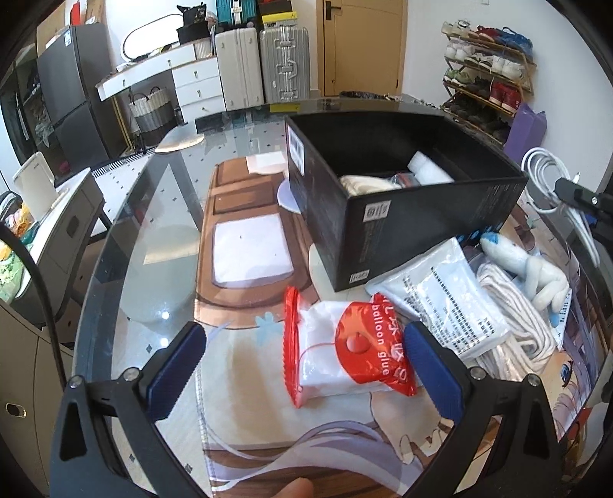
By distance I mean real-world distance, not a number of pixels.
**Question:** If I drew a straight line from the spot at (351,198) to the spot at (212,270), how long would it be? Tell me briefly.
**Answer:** Estimated: 0.116 m.

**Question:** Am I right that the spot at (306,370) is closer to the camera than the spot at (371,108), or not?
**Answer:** yes

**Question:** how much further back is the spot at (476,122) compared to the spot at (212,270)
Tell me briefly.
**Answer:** 0.910 m.

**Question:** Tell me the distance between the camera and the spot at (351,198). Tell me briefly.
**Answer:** Roughly 0.092 m.

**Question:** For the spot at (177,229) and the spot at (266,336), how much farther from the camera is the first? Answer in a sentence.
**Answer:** The spot at (177,229) is 0.067 m farther back.

